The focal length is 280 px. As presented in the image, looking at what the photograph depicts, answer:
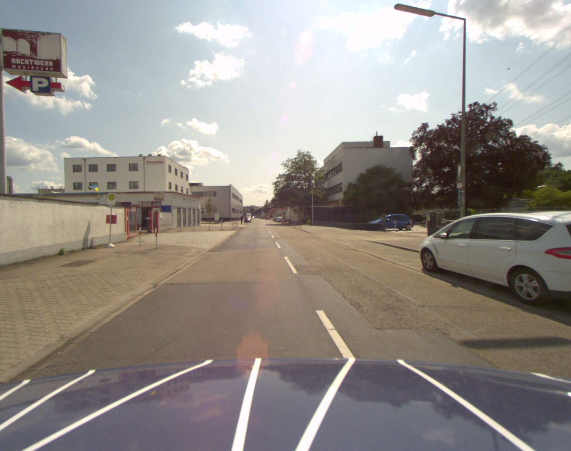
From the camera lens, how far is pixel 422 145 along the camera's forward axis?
3704 centimetres

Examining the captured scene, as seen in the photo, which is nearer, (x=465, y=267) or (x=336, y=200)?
(x=465, y=267)

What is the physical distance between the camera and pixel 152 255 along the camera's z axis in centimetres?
1110

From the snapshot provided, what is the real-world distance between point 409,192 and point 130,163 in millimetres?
50689

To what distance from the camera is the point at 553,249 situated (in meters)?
4.86

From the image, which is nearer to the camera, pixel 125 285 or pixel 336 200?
pixel 125 285

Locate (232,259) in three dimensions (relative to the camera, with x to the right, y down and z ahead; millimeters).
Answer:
(-2179, 1351, 10930)

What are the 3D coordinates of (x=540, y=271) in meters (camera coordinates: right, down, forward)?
(4.11, 0.74, 4.98)

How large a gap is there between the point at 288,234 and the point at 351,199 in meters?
24.1

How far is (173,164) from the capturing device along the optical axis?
57170 millimetres

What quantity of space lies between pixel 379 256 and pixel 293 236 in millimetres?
9999

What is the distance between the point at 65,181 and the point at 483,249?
2642 inches

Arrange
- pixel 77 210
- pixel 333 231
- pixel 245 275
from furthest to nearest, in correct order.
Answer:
pixel 333 231 > pixel 77 210 > pixel 245 275

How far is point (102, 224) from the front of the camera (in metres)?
12.9

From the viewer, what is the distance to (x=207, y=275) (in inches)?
312

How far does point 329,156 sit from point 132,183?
137 feet

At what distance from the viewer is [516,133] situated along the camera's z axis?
32677 mm

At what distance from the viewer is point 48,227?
8.75 meters

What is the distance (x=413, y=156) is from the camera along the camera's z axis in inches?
1574

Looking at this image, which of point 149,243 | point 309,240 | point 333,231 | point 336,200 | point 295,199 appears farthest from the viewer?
point 336,200

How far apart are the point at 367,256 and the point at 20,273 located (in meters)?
11.6

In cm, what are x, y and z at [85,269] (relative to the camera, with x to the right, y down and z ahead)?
(-609, 133, 786)

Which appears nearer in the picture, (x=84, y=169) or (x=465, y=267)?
(x=465, y=267)
